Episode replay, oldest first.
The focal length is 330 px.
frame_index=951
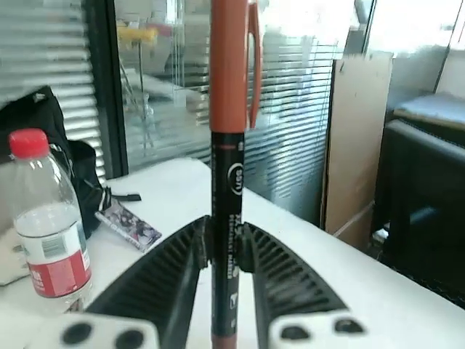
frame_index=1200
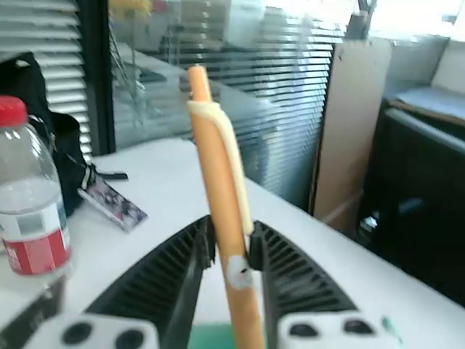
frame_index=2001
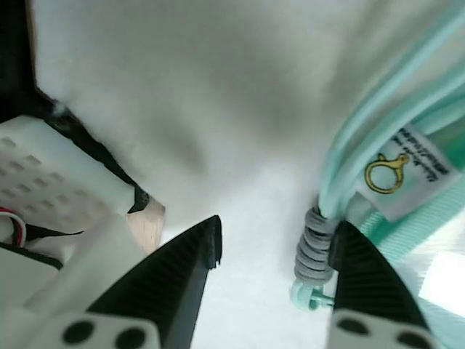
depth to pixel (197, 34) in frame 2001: 11.6 centimeters
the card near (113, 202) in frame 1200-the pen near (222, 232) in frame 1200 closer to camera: The pen
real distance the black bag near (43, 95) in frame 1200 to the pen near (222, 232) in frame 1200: 39.2 centimeters
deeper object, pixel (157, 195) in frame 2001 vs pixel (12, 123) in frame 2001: Pixel (157, 195) in frame 2001
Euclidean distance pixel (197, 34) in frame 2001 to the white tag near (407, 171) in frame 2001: 9.2 centimeters
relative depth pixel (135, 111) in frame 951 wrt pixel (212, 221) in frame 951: 57.0 centimeters
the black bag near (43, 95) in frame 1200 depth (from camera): 41.5 centimeters
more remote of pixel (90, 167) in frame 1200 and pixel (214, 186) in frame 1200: Pixel (90, 167) in frame 1200
